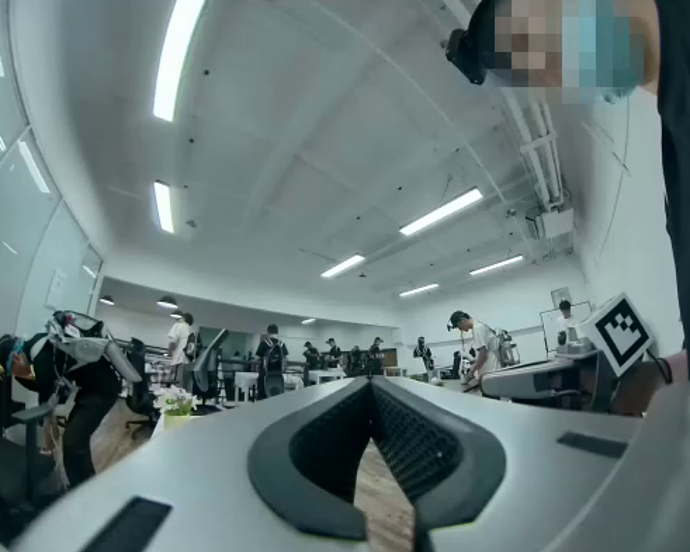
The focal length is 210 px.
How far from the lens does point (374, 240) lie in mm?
4735

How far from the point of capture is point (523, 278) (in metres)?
4.482

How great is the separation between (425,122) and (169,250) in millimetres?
5182

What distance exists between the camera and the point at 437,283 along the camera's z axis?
5716 mm

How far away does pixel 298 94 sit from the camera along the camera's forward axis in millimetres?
2007

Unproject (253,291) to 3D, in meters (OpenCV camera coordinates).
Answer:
(-2.136, 0.361, 4.812)

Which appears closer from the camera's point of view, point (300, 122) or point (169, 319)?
point (300, 122)

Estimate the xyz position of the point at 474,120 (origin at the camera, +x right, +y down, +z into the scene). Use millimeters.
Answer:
(1572, -1966, 2002)

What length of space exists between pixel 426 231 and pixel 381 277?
7.835ft

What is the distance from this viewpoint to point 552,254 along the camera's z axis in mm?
3968

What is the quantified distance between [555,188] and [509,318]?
3.687 meters

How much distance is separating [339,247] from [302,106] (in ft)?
10.671

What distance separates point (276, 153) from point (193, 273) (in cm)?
307.7

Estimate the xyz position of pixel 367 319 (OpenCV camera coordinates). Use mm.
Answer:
(690, 1363, 6501)

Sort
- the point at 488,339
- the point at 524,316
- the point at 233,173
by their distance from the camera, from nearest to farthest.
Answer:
1. the point at 488,339
2. the point at 233,173
3. the point at 524,316

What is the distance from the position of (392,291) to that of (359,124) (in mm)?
5464

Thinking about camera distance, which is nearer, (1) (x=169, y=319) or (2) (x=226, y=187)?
(2) (x=226, y=187)

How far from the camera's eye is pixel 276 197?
3616 mm

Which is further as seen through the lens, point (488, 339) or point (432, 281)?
point (432, 281)

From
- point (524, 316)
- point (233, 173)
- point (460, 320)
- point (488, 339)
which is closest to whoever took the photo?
point (488, 339)

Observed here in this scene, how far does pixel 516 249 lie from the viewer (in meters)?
4.262

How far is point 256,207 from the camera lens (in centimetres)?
384.3

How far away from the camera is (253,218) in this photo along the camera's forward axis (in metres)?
4.139
